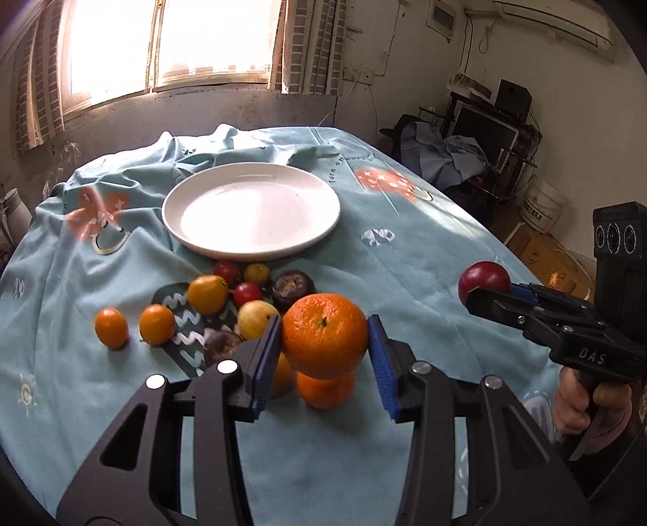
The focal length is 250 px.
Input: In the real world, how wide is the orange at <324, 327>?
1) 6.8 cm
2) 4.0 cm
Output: 2
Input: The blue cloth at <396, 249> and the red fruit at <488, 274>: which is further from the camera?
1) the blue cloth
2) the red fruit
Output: 1
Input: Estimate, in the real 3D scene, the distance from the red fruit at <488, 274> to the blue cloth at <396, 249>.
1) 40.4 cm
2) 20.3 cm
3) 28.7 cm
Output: 2
